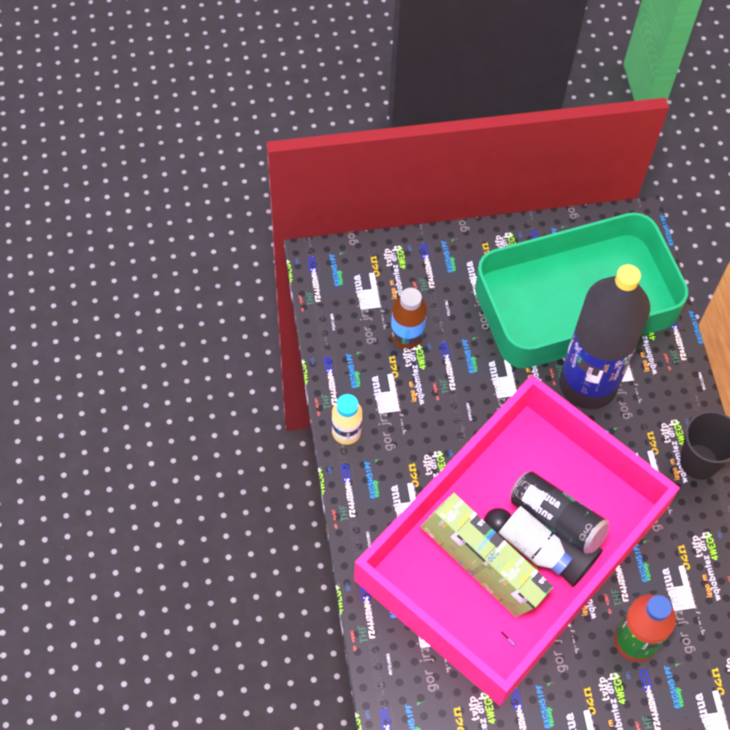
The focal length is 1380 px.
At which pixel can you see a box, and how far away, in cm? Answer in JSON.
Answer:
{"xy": [486, 556], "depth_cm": 179.2}

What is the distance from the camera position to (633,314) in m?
1.82

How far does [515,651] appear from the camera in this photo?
6.128 ft

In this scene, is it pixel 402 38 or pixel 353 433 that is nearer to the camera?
pixel 353 433

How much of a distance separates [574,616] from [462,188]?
29.63 inches

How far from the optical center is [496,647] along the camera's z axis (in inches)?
73.62

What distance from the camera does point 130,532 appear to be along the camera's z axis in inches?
113.20

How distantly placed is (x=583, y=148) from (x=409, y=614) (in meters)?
0.83

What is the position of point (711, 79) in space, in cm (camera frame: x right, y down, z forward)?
(86.7, -71.5, 346.4)

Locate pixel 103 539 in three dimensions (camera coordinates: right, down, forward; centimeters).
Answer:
(-54.2, 36.1, 286.7)

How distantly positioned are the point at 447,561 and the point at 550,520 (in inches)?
6.59

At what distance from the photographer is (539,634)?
187.9 centimetres

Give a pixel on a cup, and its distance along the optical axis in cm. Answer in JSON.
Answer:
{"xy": [706, 444], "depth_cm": 200.9}

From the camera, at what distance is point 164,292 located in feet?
10.31

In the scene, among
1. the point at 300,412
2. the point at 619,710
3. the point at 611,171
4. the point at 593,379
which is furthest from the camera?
the point at 300,412

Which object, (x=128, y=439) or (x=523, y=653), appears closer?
(x=523, y=653)

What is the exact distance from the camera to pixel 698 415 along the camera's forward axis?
1.94m

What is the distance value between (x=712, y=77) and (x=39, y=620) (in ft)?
6.81

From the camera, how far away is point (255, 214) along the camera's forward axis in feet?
10.65
